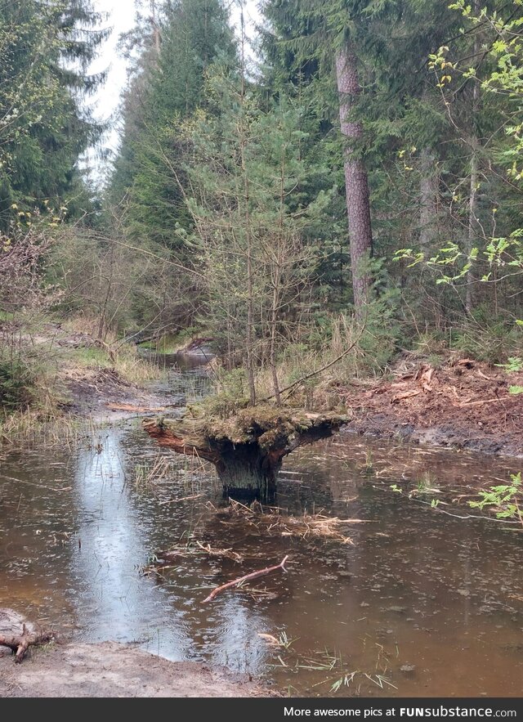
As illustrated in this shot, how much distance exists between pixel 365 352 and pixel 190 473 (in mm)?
5593

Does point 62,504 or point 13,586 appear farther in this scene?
point 62,504

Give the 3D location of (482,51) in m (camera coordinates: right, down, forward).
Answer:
(3.54, -4.94, 10.38)

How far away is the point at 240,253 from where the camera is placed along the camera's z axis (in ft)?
24.8

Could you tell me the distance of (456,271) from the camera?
516 inches

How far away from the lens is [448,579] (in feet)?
16.4

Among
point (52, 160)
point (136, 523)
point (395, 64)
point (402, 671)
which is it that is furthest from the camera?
point (52, 160)

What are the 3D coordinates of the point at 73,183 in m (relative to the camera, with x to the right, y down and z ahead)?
(-7.45, -7.02, 25.67)

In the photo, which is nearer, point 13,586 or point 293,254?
point 13,586

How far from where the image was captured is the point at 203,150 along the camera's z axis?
13.9 metres

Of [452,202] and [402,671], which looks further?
[452,202]

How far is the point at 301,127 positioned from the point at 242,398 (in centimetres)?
1146

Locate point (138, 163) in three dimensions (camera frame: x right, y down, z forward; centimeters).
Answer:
(-538, -866, 2841)

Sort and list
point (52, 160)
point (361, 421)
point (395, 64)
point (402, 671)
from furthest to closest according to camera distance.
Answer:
1. point (52, 160)
2. point (395, 64)
3. point (361, 421)
4. point (402, 671)

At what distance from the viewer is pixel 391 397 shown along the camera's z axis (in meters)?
11.2

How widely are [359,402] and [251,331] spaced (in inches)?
155

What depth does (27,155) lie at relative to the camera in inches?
802

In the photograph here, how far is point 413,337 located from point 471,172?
3.37 m

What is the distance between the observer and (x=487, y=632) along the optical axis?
4160 millimetres

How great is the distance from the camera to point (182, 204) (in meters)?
23.4

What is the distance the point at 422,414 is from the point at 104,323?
10844mm

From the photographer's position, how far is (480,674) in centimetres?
365

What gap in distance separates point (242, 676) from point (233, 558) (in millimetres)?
1826
